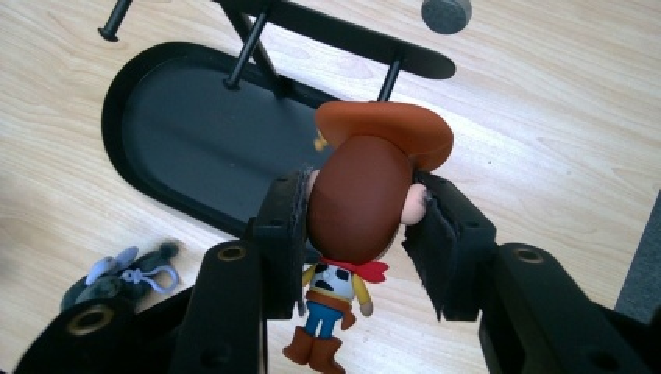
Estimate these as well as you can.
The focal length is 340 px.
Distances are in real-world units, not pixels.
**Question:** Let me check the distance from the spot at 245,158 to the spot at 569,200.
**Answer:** 31.8cm

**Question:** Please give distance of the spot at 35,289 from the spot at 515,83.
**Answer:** 53.2cm

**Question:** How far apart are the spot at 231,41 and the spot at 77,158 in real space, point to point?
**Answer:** 20.4cm

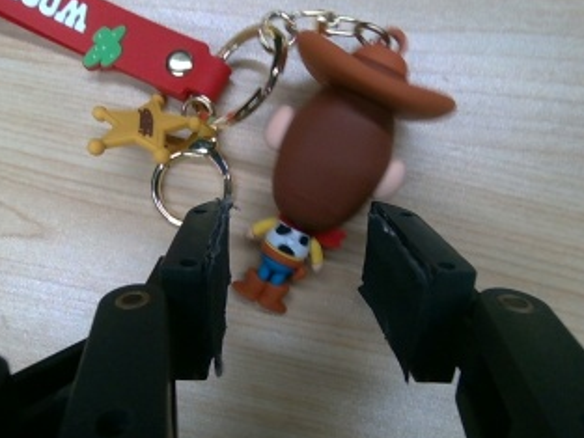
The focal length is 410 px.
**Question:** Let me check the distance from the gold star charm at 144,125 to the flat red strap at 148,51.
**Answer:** 2.2cm

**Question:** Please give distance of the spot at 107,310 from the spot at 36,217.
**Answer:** 7.2cm

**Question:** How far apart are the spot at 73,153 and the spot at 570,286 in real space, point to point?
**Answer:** 14.8cm

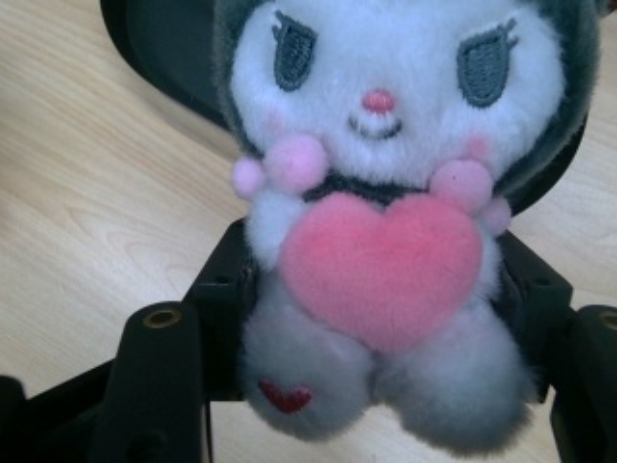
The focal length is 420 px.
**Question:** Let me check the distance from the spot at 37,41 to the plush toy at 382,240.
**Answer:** 32.2cm

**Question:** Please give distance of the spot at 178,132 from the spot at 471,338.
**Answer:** 24.8cm

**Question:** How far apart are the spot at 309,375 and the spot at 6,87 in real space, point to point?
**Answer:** 32.2cm

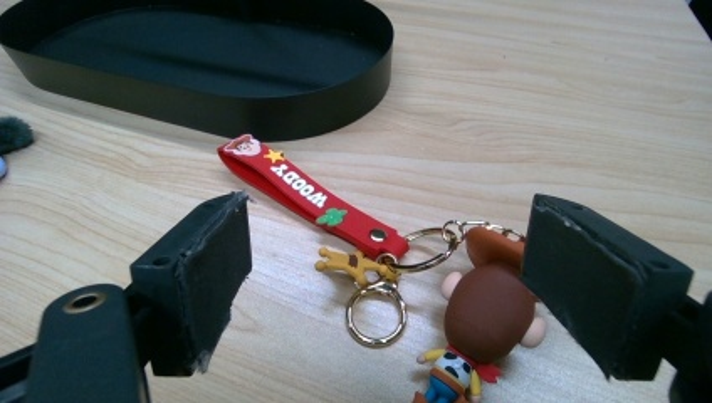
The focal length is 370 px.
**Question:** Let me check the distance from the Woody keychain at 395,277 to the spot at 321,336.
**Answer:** 3.6cm

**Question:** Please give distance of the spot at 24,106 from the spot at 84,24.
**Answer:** 12.5cm

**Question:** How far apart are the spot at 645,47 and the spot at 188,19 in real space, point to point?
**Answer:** 38.5cm

